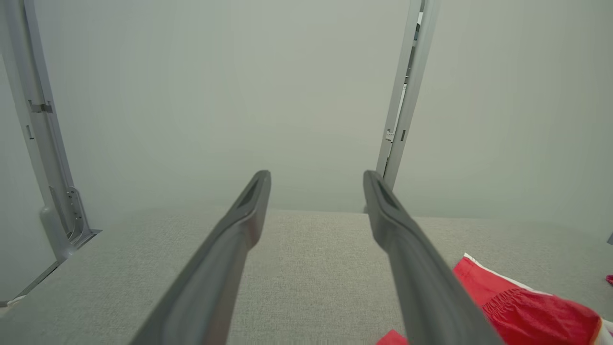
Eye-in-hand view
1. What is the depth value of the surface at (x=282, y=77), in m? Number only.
0.641
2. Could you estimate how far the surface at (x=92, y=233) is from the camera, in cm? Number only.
78.5
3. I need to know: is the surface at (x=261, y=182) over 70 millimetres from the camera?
Yes.
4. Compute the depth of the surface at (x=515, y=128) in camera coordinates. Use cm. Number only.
71.1
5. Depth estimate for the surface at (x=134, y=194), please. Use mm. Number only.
743
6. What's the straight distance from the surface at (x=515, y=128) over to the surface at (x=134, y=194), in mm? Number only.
1232
